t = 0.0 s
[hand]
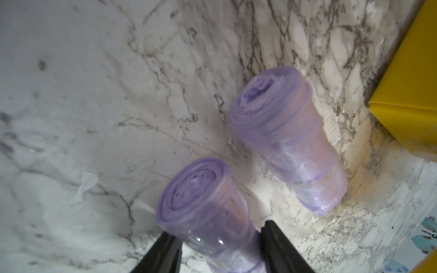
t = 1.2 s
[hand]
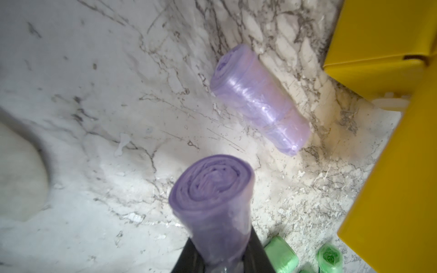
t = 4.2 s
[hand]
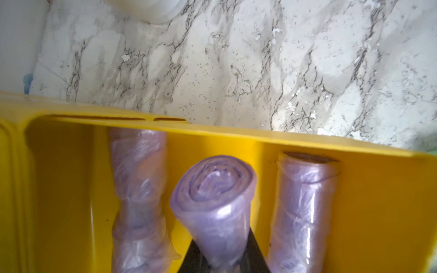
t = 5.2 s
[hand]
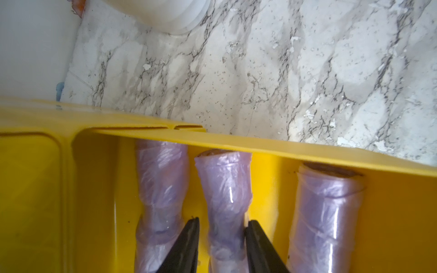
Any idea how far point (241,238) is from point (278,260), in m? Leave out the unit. 0.035
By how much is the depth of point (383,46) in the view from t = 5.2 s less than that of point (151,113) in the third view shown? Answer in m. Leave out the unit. 0.064
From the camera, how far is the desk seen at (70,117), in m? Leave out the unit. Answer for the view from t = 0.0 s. 0.058
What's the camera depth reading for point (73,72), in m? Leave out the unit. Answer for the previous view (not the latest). 0.232
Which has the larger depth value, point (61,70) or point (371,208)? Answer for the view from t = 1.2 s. point (371,208)
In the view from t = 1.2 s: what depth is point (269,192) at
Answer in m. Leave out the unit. 0.184
